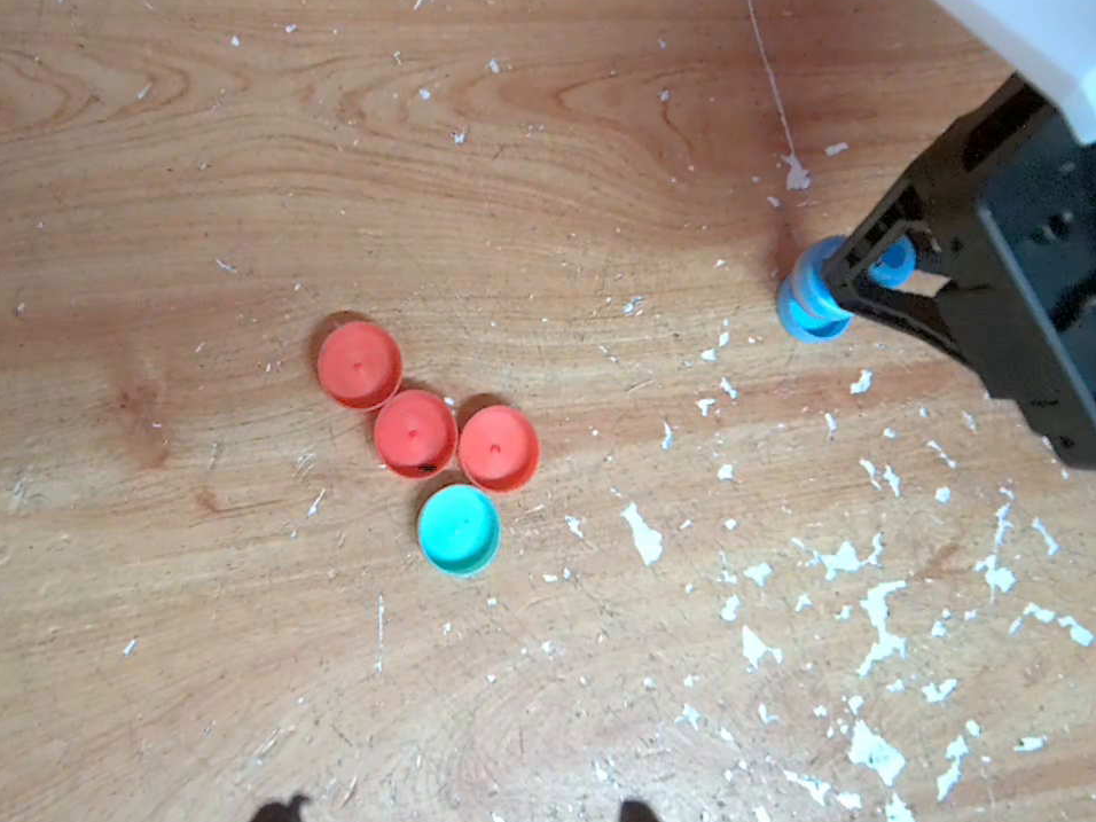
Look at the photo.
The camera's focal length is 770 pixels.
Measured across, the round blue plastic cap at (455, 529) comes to 2.7 cm.
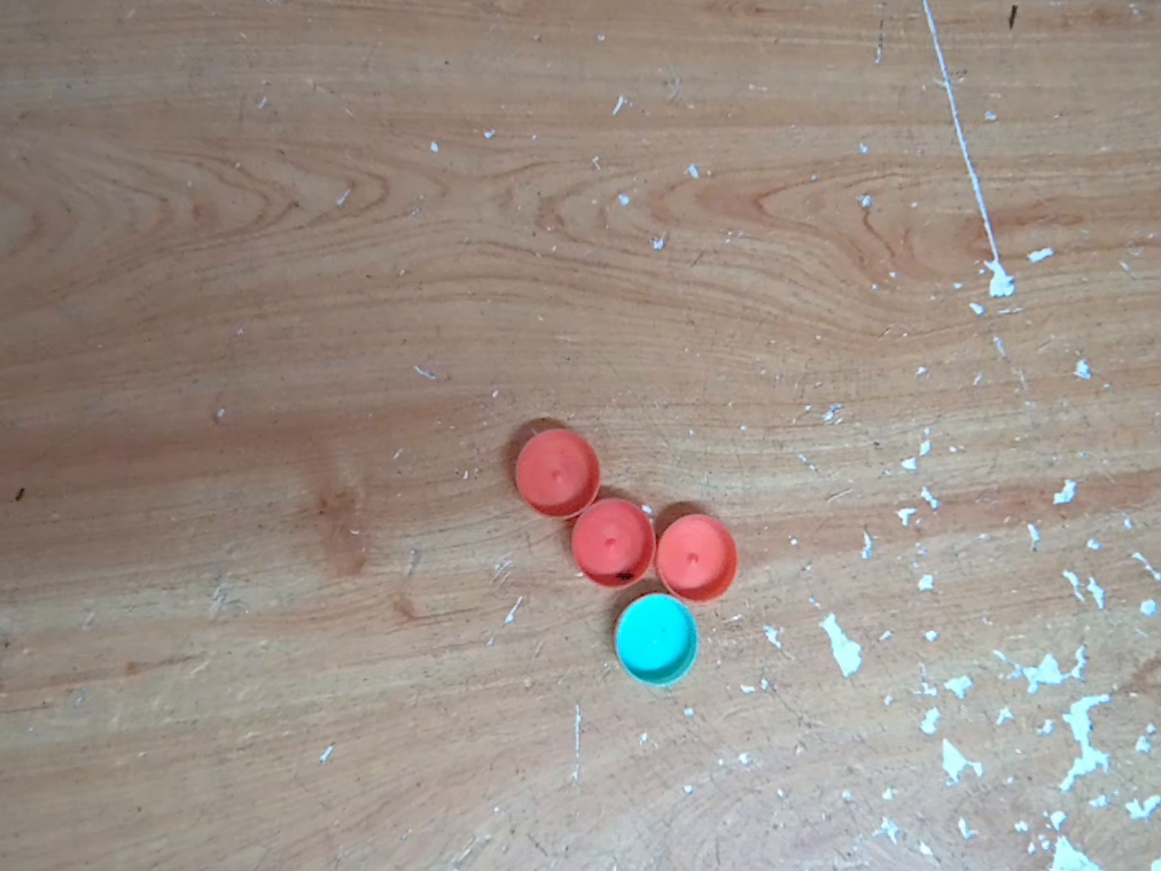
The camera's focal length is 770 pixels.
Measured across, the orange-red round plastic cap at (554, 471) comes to 2.7 cm.
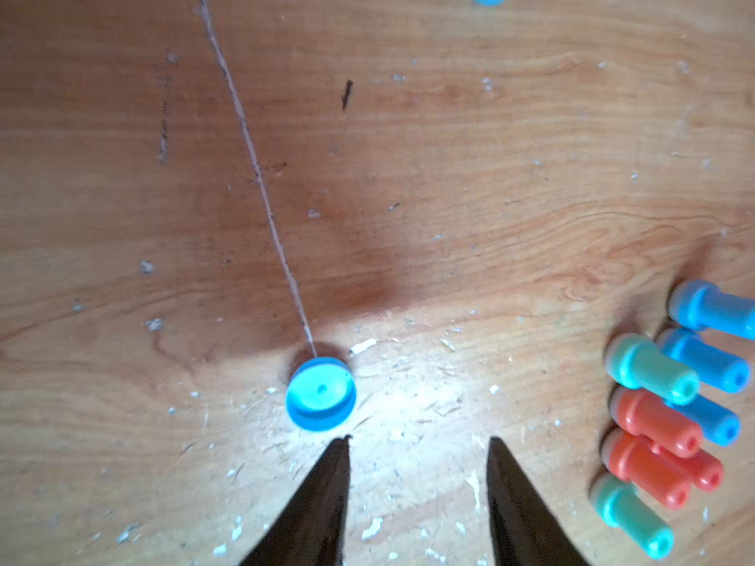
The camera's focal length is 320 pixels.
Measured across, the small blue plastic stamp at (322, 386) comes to 2.6 cm.
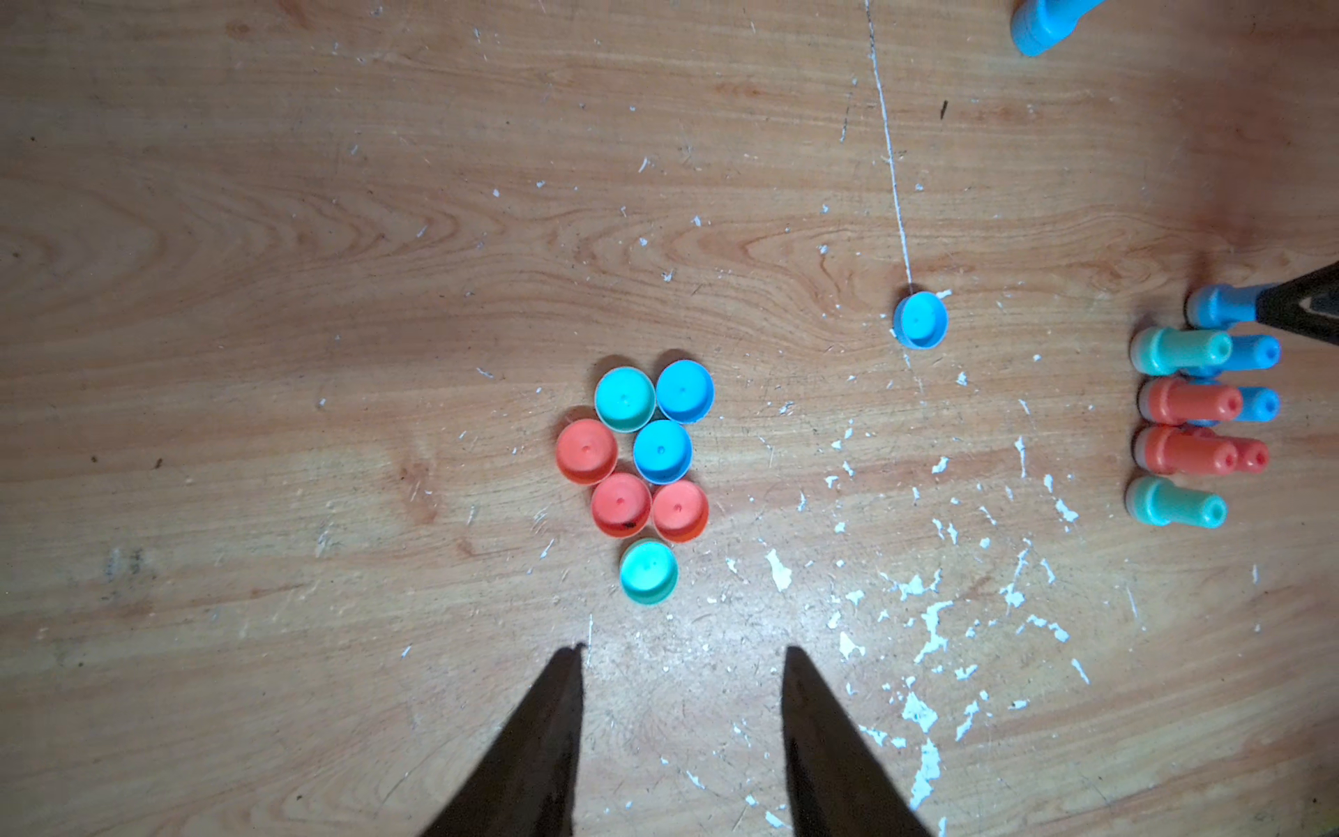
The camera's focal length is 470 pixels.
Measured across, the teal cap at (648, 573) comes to 2.6 cm.
